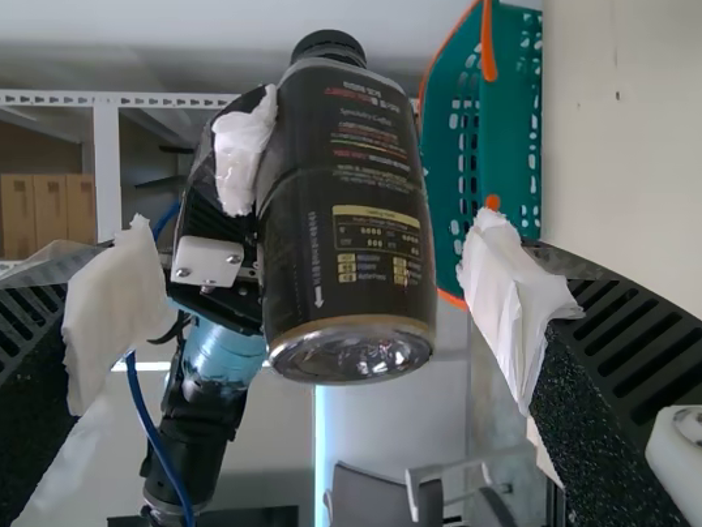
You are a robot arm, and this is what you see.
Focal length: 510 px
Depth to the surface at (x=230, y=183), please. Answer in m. Approximately 0.227 meters.
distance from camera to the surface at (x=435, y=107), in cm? Around 76.8 centimeters.
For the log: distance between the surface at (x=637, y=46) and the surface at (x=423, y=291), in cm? They're about 35.5 centimeters apart.
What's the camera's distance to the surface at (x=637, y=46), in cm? Maybe 40.5 centimeters.
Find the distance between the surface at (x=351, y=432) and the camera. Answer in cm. Roughly 259.1 centimeters from the viewpoint.
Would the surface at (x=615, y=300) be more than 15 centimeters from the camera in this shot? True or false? False
